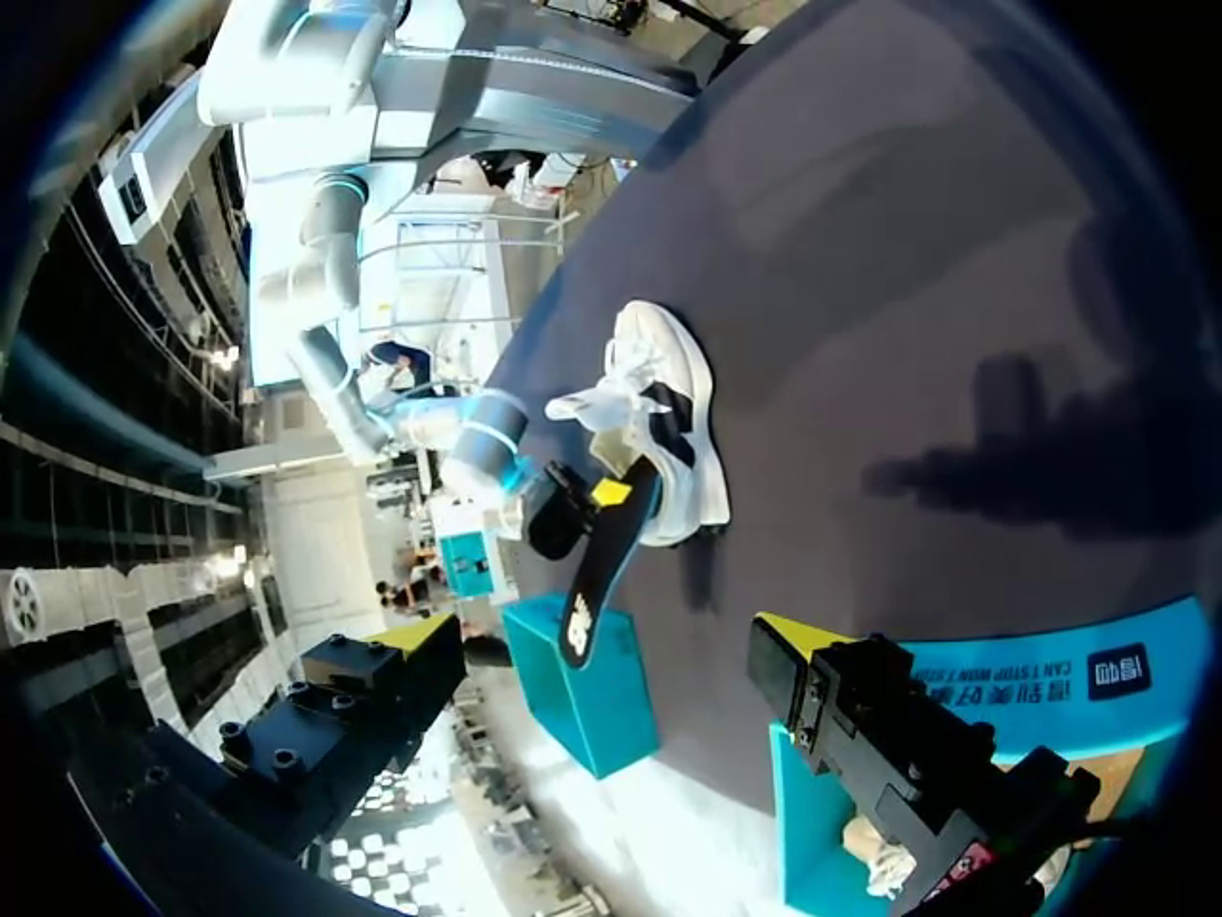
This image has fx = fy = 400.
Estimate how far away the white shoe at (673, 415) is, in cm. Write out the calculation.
Actual size ≈ 14.6 cm
Endpoints: (607, 465), (713, 386)
Size in pixels = √((713 - 607)² + (465 - 386)²) = 132 px
Distance from the camera = focal length × actual size / size in pixels = 400 × 14.6 / 132 = 44.2 cm
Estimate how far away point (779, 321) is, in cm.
34.2
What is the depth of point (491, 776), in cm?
617.8
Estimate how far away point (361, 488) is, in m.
5.705
